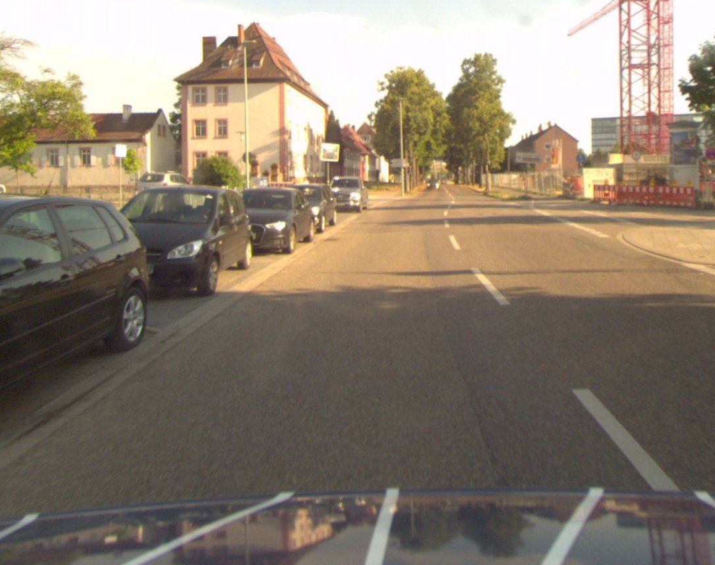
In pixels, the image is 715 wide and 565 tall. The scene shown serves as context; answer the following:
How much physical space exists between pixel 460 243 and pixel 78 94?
1058cm

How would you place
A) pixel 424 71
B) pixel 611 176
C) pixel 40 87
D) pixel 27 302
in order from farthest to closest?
pixel 424 71 > pixel 611 176 > pixel 40 87 > pixel 27 302

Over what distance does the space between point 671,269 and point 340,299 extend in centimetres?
546

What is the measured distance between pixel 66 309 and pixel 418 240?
39.3 feet

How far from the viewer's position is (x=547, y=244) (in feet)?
45.0

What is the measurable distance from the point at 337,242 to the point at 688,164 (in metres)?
21.1

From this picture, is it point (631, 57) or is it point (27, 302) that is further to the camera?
point (631, 57)

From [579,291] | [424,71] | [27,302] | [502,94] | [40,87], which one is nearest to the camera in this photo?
[27,302]

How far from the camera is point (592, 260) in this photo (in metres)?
11.1

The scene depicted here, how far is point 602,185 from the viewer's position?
32.1m

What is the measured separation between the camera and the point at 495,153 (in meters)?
72.2

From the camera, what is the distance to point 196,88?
199 ft

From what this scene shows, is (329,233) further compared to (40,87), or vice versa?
(329,233)

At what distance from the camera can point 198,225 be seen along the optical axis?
9822 millimetres

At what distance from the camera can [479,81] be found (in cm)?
7001

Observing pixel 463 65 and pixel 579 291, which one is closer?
pixel 579 291

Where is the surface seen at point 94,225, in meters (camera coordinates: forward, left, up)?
(5.47, 2.30, 0.53)

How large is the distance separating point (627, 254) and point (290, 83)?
53332mm

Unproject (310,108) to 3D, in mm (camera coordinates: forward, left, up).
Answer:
(70687, 5438, 21030)

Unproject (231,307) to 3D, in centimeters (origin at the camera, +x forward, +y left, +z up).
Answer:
(842, 166, -30)

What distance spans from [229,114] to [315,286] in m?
54.7

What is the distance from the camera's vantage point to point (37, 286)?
4.71 metres

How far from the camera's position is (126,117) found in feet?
211
